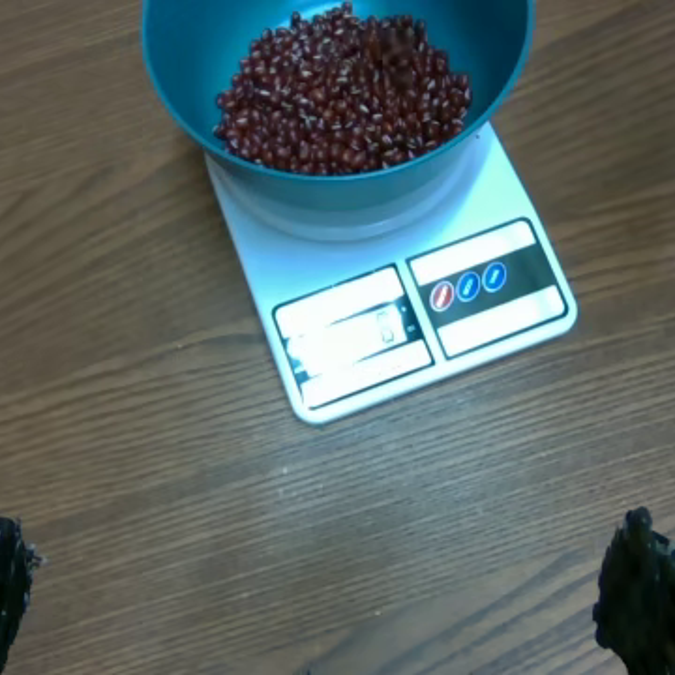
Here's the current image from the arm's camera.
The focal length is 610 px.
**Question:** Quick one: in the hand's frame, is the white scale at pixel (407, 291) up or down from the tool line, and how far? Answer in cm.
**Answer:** 4.2 cm down.

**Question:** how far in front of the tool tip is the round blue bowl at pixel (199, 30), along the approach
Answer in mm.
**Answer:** 261 mm.

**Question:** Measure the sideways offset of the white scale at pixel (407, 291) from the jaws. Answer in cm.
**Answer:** 4.2 cm to the right.

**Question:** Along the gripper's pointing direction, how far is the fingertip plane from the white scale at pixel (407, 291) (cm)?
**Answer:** 21.8 cm.

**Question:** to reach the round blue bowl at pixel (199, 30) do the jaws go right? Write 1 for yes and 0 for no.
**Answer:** 0

